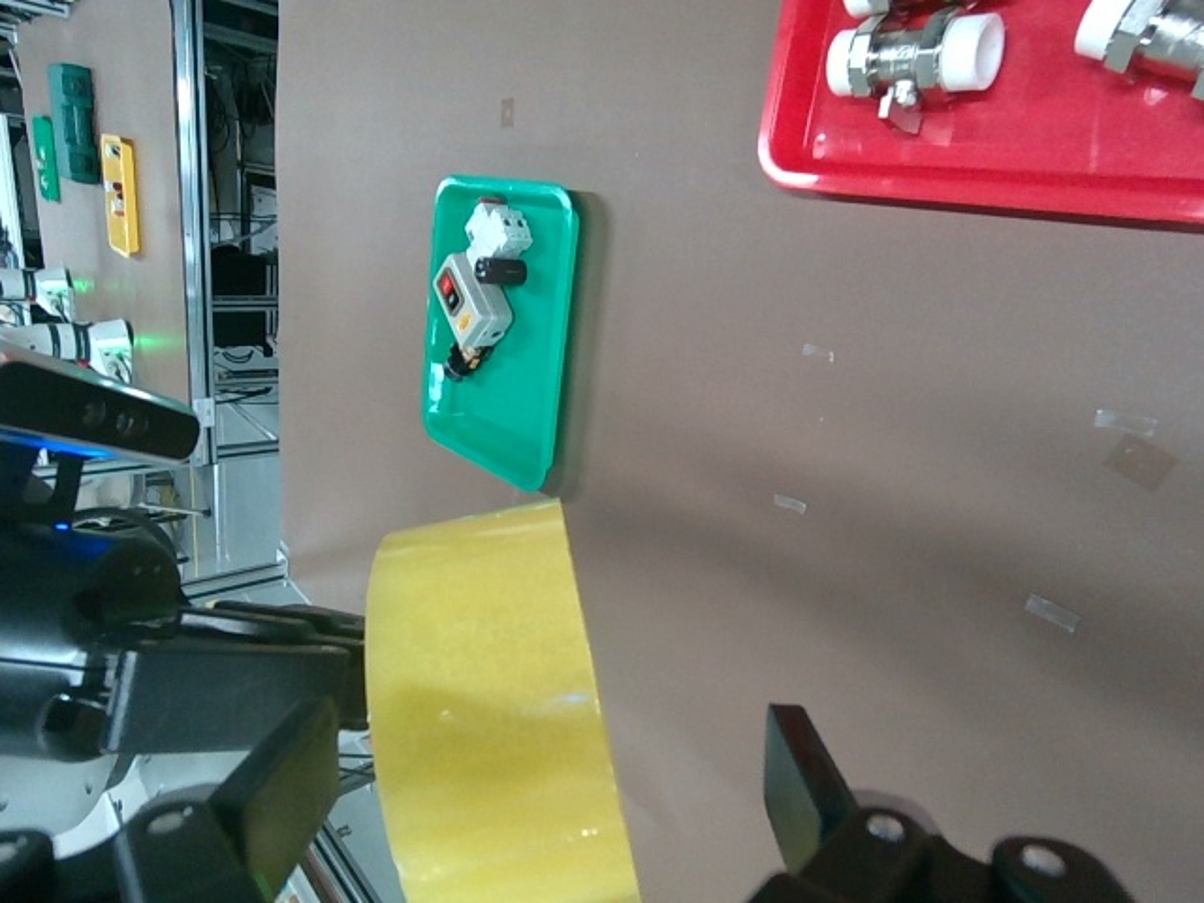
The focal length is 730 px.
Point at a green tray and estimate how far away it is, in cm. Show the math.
Pixel: (495, 418)
Opposite edges: (482, 464), (510, 182)
Apparent size = √((510 − 482)² + (464 − 182)²) = 283 px
Real size ≈ 32.8 cm
Distance from the camera = focal length × real size / apparent size = 730 × 32.8 / 283 = 84.6 cm
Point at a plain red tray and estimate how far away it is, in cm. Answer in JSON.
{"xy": [1067, 136], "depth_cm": 43.4}
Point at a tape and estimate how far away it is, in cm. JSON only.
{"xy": [1039, 606], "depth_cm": 48.1}
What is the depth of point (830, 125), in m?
0.54
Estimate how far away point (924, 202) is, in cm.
50.4
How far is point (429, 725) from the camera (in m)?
0.15
